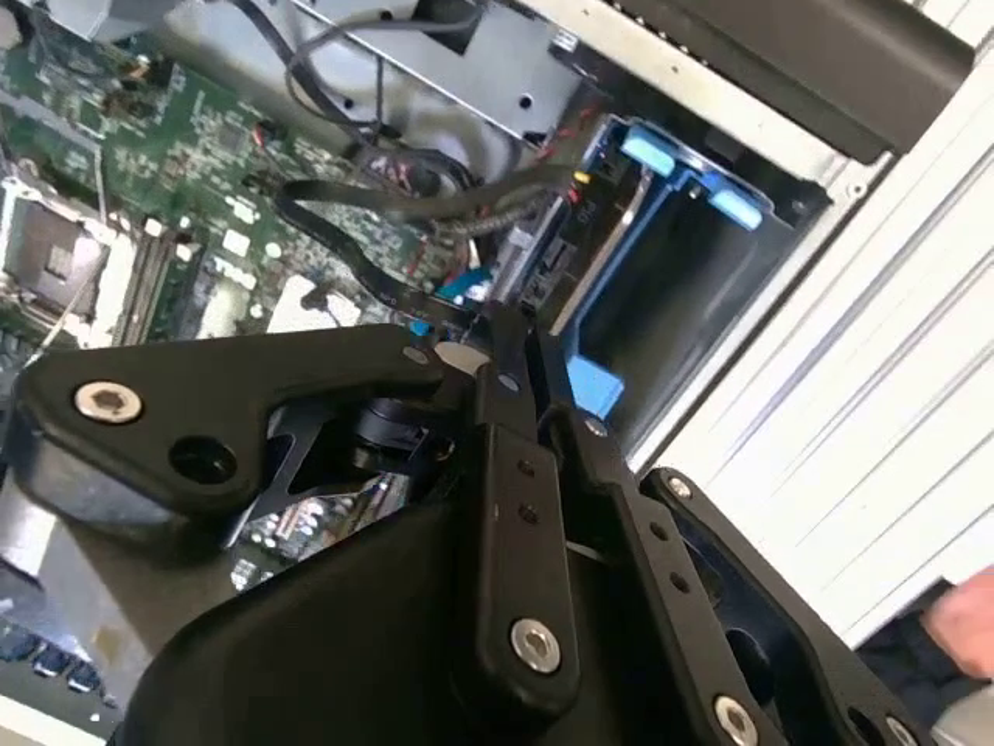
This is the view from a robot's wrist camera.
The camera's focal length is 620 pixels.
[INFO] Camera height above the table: 34 cm
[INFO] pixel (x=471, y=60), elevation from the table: 8 cm
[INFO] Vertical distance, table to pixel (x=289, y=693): 31 cm
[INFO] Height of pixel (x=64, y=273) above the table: 0 cm
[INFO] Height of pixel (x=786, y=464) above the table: 0 cm
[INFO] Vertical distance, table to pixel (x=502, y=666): 30 cm
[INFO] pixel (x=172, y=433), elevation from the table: 29 cm
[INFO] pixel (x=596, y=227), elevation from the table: 14 cm
